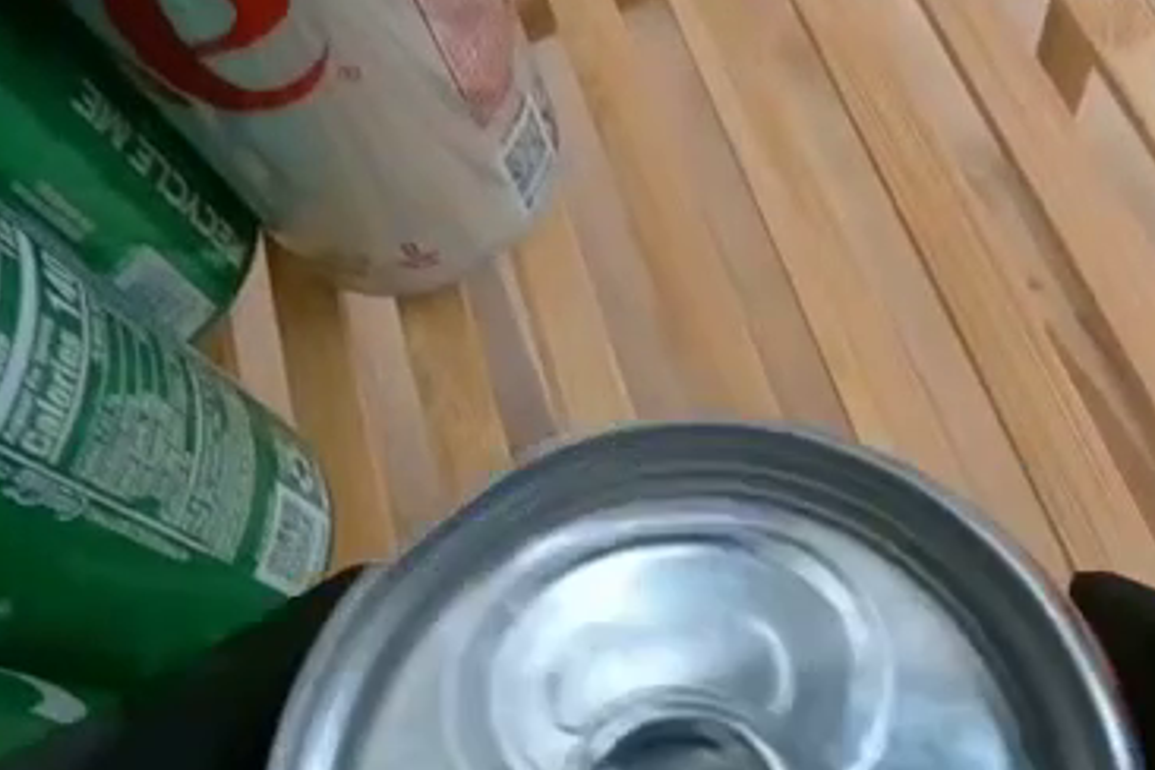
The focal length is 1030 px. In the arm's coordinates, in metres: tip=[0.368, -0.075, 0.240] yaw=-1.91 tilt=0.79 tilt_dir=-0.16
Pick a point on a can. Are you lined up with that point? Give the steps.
Can: pixel (689, 717)
Where the gripper would land if it went straight down: (759, 604)
Gap right in the image ~ -0.003 m
Gap up in the image ~ -0.017 m
Image right, in the arm's axes = (cos(yaw), sin(yaw)) = (cos(-1.91), sin(-1.91)) = (-0.333, -0.943)
Image up, in the arm's axes = (-sin(yaw), cos(yaw)) = (0.943, -0.333)
Move = gap right * image right + gap up * image up = -0.003 * (-0.333, -0.943) + (-0.017) * (0.943, -0.333) = (-0.015, 0.008) m
New position = tip + move = (0.368, -0.075) + (-0.015, 0.008) = (0.353, -0.067) m
Distance to move = sqrt((-0.015)**2 + 0.008**2) = 0.017 m
Lined up (within 0.02 m)? 0.017 < 0.02, so yes
